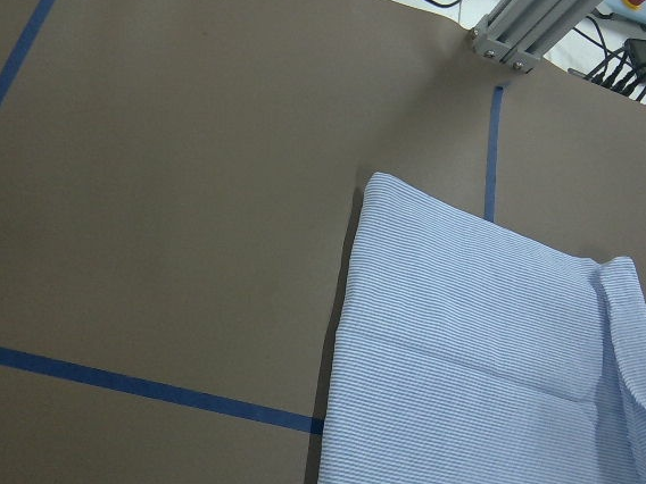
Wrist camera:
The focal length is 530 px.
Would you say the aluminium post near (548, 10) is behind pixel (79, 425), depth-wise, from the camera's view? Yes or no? yes
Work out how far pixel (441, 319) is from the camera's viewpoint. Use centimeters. 41.3 centimeters
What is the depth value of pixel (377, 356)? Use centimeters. 38.5 centimeters
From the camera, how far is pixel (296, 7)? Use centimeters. 47.6 centimeters
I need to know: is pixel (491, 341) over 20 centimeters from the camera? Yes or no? yes
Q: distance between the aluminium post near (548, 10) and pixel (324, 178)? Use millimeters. 255 millimeters
